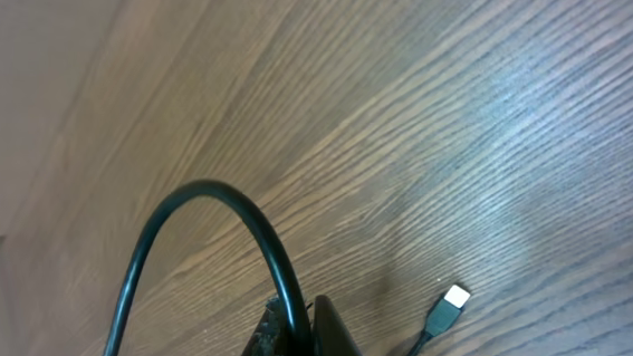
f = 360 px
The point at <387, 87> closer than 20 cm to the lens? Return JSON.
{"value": false}
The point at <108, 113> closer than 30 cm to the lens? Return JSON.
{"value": false}
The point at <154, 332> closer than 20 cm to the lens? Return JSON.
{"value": false}
